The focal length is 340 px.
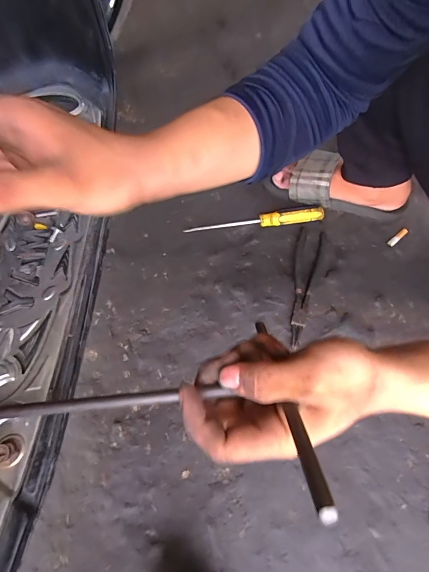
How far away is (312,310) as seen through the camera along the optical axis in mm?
579

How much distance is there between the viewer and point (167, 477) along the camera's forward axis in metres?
0.483

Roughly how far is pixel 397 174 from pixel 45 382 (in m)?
0.565

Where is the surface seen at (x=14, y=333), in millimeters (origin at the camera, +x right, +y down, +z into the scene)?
(-155, 37, 267)

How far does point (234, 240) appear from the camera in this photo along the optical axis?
0.636m

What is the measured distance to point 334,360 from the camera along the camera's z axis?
0.209 m

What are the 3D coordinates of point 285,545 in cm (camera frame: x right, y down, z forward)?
(9.1, 33.1, 43.9)

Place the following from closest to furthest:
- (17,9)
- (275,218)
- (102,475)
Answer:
(17,9) < (102,475) < (275,218)

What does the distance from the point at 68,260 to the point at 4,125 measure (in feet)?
0.422

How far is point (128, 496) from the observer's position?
1.545ft

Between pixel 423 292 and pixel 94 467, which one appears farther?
pixel 423 292

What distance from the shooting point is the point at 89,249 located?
31.2cm

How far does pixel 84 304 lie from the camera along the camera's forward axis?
0.938 ft

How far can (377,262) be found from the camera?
0.610 m

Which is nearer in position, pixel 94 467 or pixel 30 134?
pixel 30 134

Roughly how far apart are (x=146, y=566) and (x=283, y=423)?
15.01 inches

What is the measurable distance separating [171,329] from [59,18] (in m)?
0.414

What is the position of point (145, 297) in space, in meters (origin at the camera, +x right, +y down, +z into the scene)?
(-0.118, 0.020, 0.587)

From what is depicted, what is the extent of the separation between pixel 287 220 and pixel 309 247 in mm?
63

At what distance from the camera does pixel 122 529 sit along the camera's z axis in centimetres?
45.4

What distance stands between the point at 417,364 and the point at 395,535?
1.152 feet

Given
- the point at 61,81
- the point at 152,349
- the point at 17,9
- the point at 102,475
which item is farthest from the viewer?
the point at 152,349
